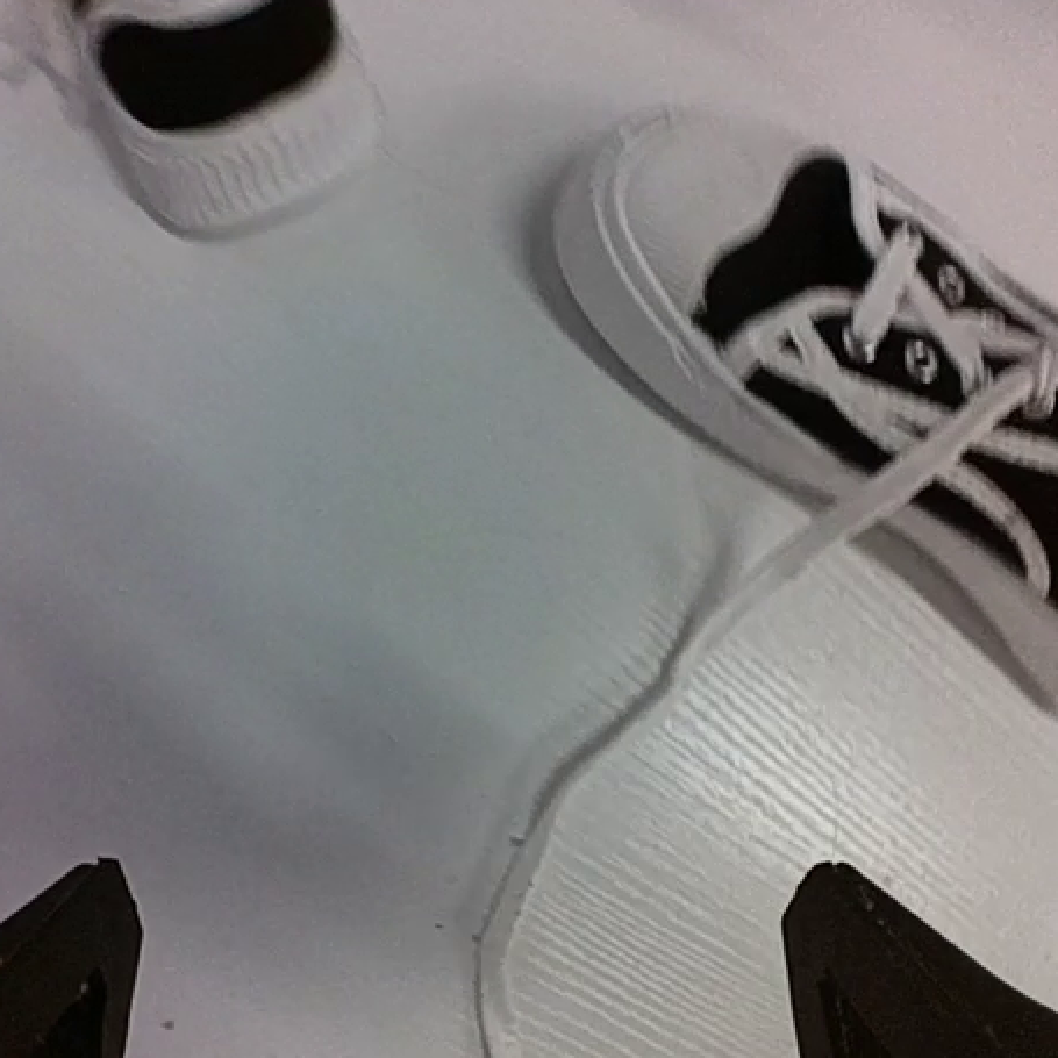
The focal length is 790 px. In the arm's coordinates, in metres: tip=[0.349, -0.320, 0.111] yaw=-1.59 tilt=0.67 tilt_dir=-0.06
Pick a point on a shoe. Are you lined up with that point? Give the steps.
Shoe: at (219, 80)
Spot straight below the gripper: (460, 803)
Error right in the picture: about -0.060 m
Error up in the picture: about 0.168 m
Picture right, in the arm's axes = (cos(yaw), sin(yaw)) = (cos(-1.59), sin(-1.59)) = (-0.019, -1.000)
Picture up, in the arm's axes = (-sin(yaw), cos(yaw)) = (1.000, -0.019)
Move = error right * picture right + error up * picture up = -0.060 * (-0.019, -1.000) + 0.168 * (1.000, -0.019) = (0.169, 0.057) m
New position = tip + move = (0.349, -0.320) + (0.169, 0.057) = (0.518, -0.263) m
Distance to move = sqrt(0.169^2 + 0.057^2) = 0.178 m
Lined up (within 0.02 m)? 0.178 >= 0.02, so no
